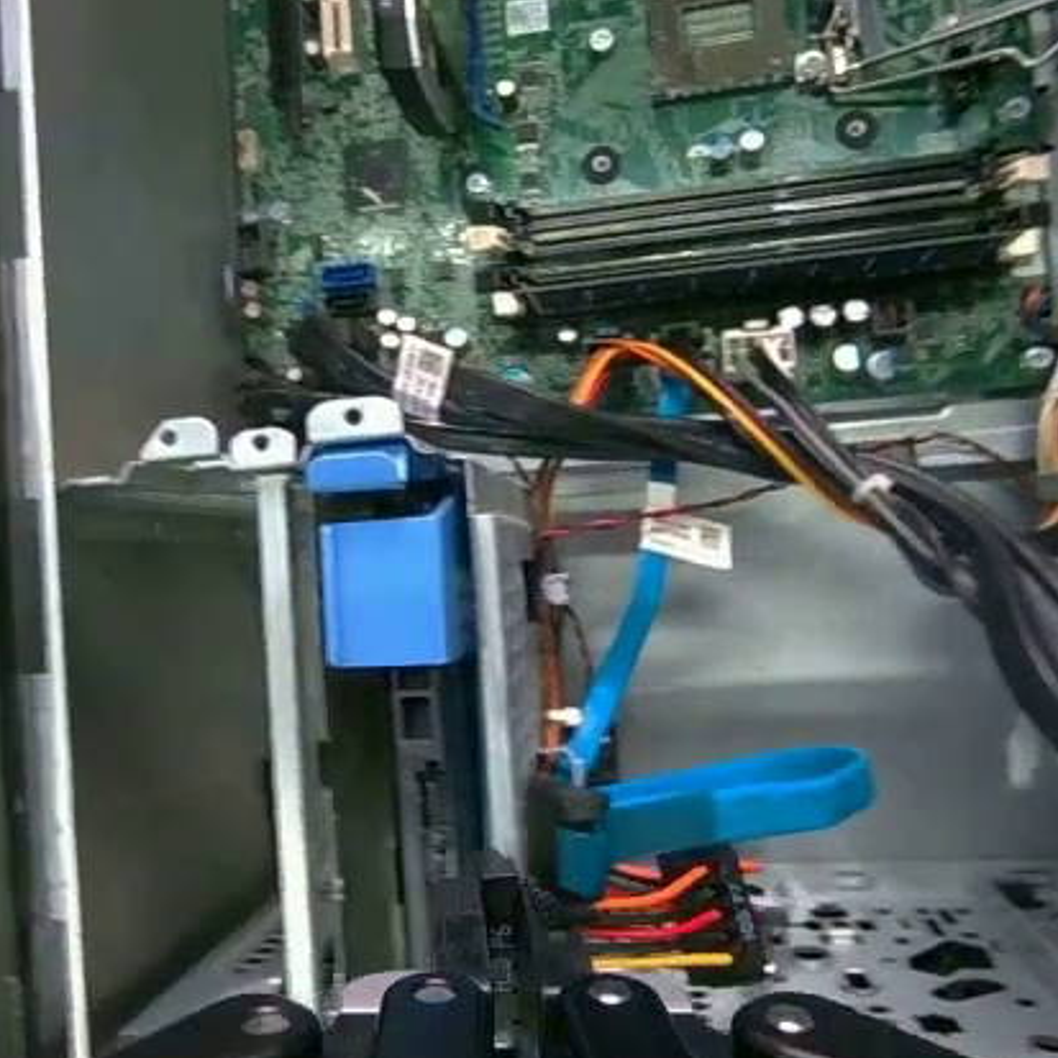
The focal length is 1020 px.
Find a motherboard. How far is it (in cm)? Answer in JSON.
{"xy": [539, 131], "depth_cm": 32.0}
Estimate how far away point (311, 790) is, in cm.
19.0
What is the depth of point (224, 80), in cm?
33.9
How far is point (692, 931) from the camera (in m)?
0.181
